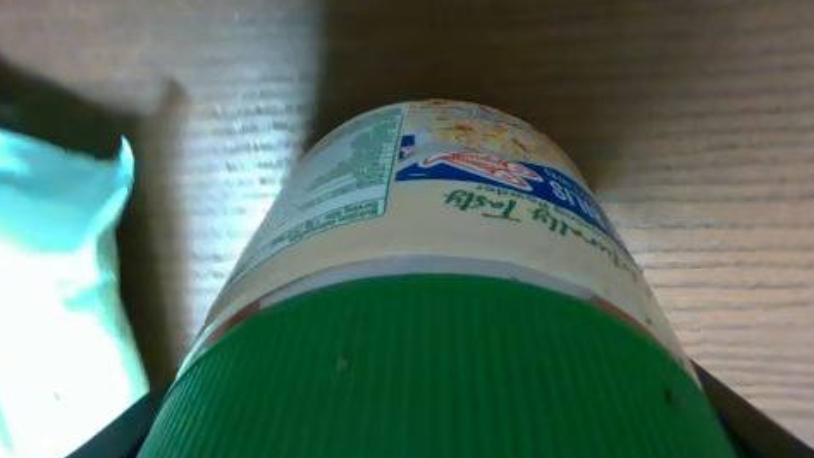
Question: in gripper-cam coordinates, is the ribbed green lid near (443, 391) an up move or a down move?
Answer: Nudge it up.

